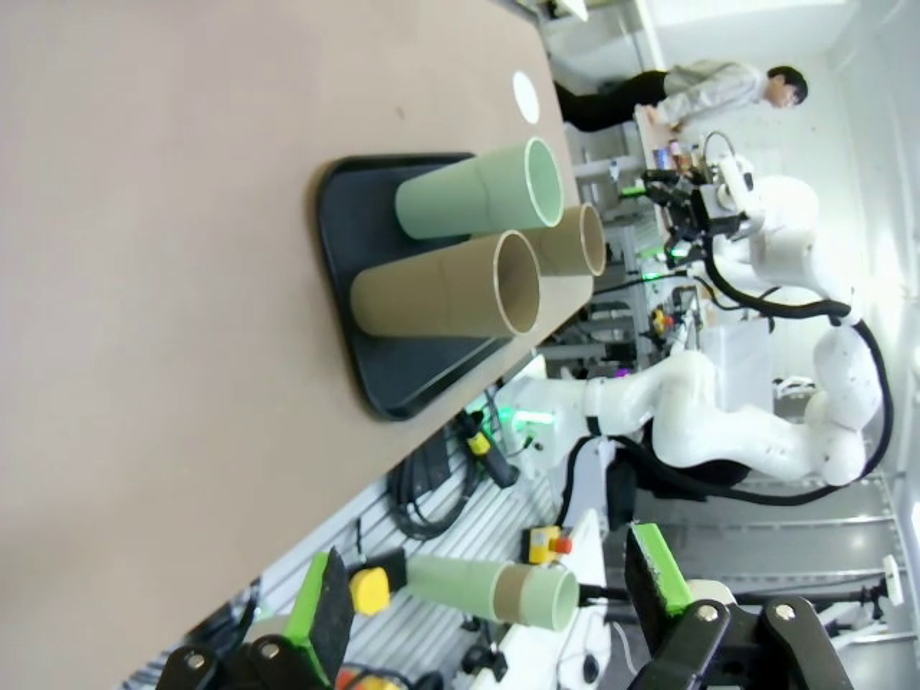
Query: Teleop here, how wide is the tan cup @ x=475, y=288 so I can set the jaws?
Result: 0.072 m
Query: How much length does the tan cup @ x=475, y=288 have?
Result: 0.166 m
